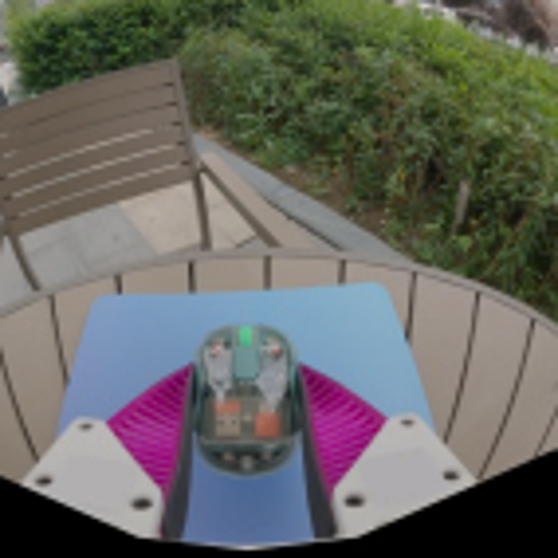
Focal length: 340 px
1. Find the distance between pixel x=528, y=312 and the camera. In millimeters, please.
That's 277 millimeters.
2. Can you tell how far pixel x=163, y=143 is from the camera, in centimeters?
69.0 centimeters from the camera.
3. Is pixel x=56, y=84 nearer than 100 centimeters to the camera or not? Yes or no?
No
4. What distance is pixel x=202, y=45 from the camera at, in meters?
Looks like 2.015 meters.
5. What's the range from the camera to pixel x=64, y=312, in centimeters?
Around 27.0 centimeters.
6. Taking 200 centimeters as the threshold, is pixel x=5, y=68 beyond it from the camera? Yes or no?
Yes
